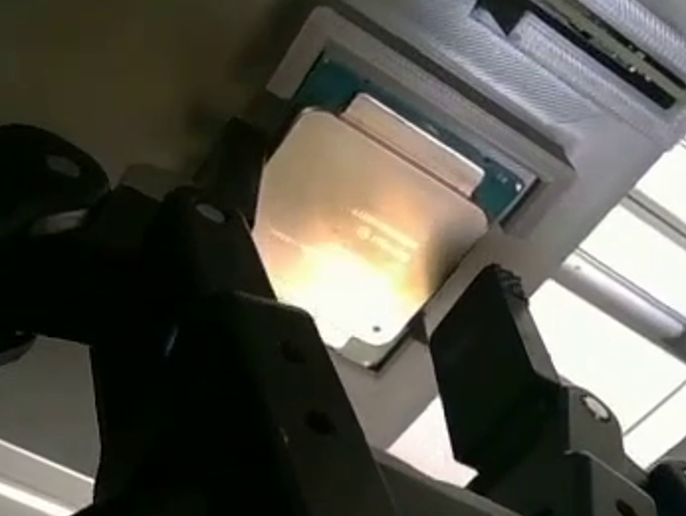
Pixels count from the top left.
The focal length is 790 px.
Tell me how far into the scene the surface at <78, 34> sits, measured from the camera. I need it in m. Approximately 0.142 m.
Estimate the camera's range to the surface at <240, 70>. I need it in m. Approximately 0.146 m.
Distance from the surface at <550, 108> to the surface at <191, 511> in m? Approximately 0.108 m.
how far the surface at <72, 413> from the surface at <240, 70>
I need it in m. Approximately 0.097 m.
